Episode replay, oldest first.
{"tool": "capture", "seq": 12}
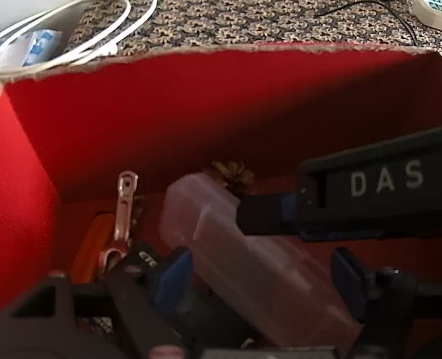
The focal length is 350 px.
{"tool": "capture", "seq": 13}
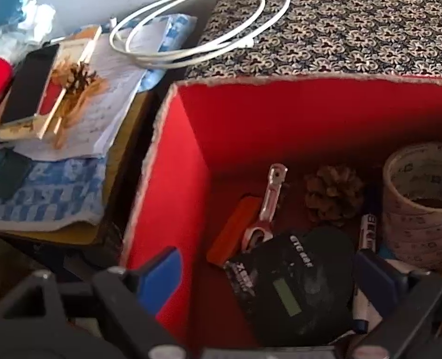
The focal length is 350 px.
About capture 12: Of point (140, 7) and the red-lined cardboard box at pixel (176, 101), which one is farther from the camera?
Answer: Point (140, 7)
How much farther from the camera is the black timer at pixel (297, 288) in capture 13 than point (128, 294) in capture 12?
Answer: 13.5 centimetres
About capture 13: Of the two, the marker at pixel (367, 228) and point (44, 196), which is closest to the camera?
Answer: The marker at pixel (367, 228)
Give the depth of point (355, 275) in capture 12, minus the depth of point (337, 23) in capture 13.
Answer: -33.4 centimetres
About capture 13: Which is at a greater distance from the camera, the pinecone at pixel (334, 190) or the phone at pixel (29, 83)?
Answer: The phone
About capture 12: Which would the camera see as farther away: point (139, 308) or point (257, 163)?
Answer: Point (257, 163)
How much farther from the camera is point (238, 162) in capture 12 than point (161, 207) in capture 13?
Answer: 3.7 centimetres
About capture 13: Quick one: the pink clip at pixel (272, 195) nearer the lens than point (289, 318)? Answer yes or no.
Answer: No
